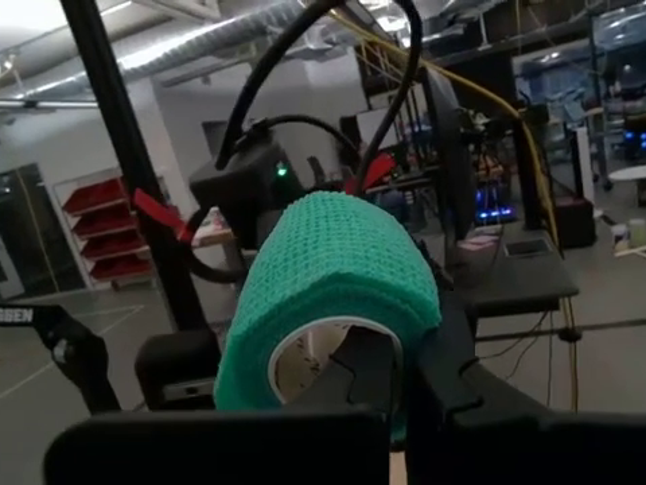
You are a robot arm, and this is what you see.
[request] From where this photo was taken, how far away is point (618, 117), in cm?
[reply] 428.9 centimetres
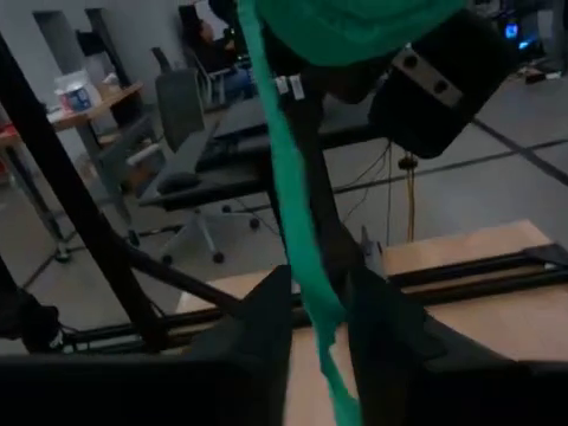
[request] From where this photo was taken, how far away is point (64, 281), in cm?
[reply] 258.8 centimetres
